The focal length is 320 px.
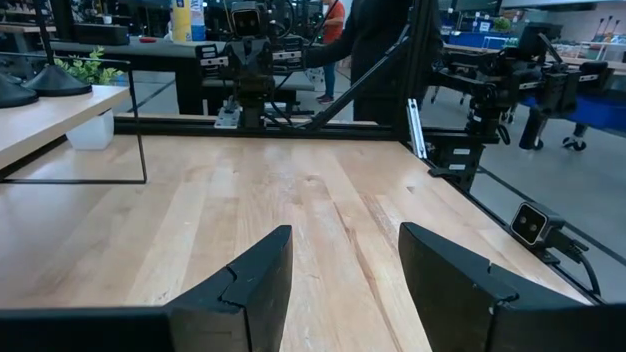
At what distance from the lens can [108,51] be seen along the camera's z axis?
93.4cm

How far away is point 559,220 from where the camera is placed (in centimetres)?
39.1

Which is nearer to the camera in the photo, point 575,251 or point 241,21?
point 575,251

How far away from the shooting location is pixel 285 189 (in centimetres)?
52.0

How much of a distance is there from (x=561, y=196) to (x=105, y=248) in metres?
3.249

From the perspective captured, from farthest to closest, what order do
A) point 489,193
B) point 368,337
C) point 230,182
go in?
point 489,193 → point 230,182 → point 368,337

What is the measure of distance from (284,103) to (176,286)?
83.0cm

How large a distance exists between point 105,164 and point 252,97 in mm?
322

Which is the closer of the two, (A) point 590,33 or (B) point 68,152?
(B) point 68,152

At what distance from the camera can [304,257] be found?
1.215ft

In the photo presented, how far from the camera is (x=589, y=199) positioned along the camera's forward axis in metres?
2.638

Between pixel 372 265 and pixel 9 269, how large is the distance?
370mm

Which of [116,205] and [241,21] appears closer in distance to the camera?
[116,205]

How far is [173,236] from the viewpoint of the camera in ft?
1.263

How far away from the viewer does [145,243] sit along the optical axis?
36.9 cm

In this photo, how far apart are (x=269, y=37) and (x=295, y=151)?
0.742 feet

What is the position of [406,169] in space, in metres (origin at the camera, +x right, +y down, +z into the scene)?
(0.184, -0.013, 0.637)

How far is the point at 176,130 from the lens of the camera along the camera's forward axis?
2.353ft

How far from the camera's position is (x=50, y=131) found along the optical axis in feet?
0.890

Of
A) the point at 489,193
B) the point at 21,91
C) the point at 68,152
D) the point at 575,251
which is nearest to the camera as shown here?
the point at 21,91

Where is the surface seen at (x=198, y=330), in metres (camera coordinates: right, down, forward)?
(-0.015, 0.020, 0.041)

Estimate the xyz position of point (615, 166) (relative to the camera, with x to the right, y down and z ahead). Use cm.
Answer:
(326.4, -10.3, 345.5)

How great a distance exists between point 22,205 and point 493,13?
224.60 inches
